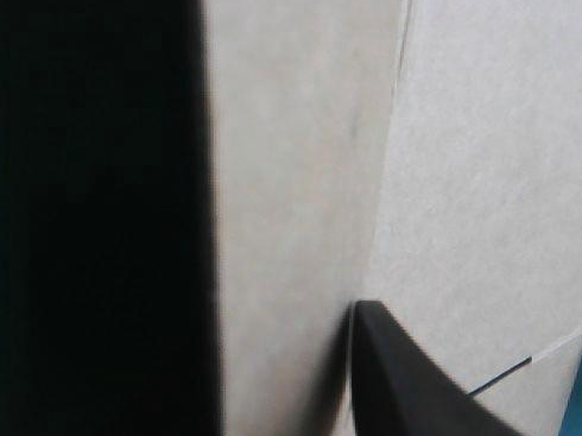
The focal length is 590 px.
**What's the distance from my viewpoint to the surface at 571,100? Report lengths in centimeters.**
Around 22.5cm.

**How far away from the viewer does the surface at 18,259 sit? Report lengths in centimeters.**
9.9cm.

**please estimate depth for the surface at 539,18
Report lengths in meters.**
Approximately 0.192m.

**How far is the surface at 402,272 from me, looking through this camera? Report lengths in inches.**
7.1in.

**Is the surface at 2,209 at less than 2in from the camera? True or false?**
False.

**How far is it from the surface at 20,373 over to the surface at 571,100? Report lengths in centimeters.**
They're about 20.9cm apart.

